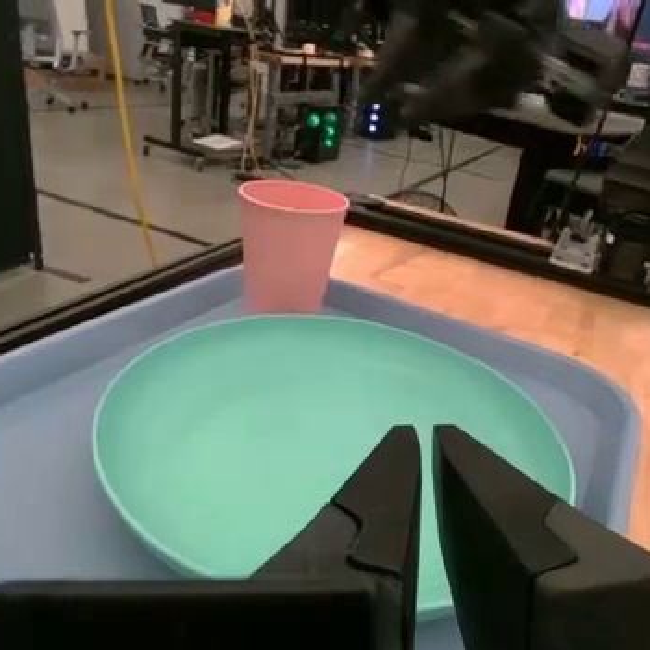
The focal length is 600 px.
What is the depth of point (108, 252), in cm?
282.8
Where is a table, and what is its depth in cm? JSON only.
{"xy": [628, 408], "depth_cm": 44.2}
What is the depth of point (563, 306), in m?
0.70
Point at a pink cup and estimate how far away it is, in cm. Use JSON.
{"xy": [291, 241], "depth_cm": 45.2}
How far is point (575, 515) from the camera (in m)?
0.07
